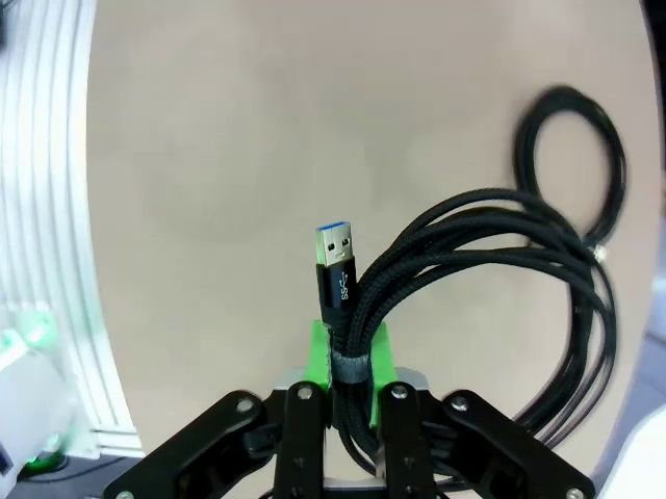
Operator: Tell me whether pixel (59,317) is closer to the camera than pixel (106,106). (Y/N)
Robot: N
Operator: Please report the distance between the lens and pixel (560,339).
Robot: 13.1 inches
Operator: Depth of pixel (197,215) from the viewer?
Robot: 10.2 inches
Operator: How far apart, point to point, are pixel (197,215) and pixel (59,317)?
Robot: 12.0 inches
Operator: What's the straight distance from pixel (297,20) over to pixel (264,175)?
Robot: 4.8 inches
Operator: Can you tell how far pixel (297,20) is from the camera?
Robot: 9.5 inches
